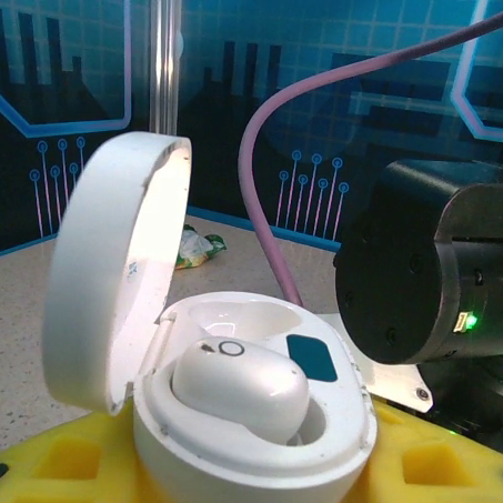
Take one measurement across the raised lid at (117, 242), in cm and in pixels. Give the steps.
True span ≈ 4.0 cm
Edge pixels: (79, 406), (144, 132)
Apparent span = √((144 − 79)² + (406 − 132)²) = 282 px
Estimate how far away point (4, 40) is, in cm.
54.0
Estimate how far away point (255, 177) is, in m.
0.801
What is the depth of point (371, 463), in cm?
6.2
